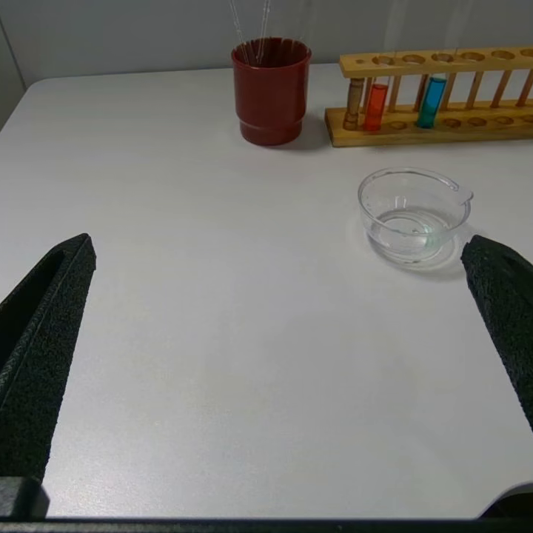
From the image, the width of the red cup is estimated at 7 cm.
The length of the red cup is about 11 cm.
